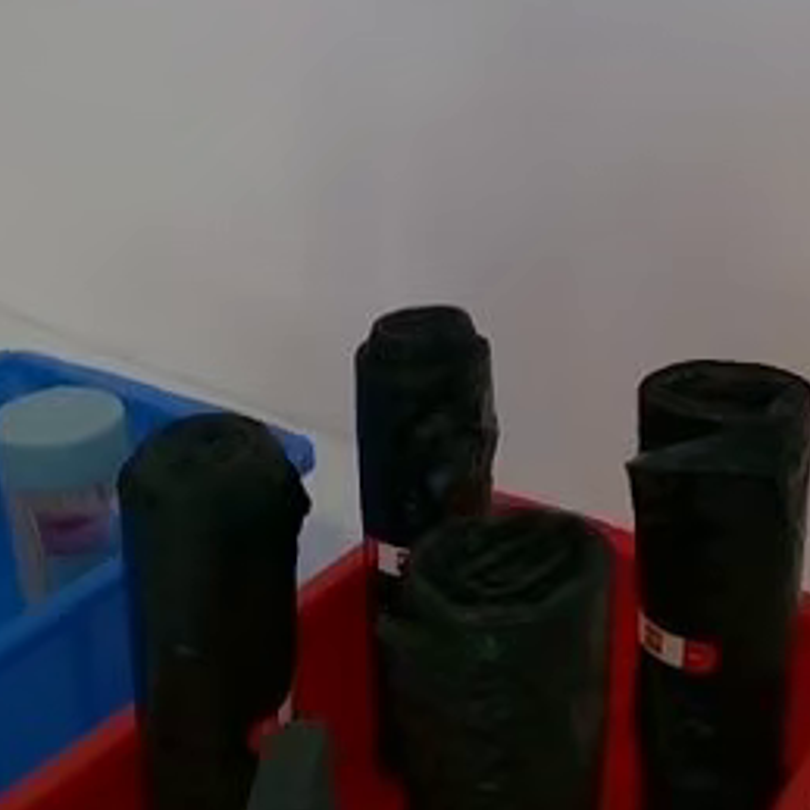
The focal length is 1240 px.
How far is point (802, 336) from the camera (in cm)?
47.0
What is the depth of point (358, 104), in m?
0.545
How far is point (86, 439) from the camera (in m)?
0.457
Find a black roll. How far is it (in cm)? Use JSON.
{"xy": [501, 639], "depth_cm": 23.5}
